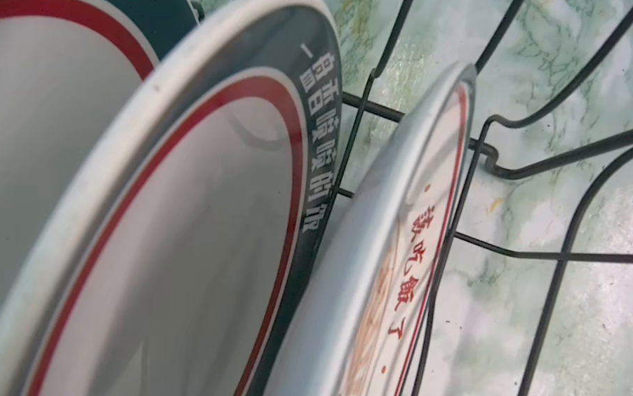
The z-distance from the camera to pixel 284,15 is 101 millimetres.
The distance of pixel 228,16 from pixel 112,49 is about 72 millimetres.
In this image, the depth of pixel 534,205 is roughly 230 millimetres.
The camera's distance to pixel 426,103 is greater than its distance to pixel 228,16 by 20 millimetres.
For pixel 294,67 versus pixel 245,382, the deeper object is pixel 245,382.
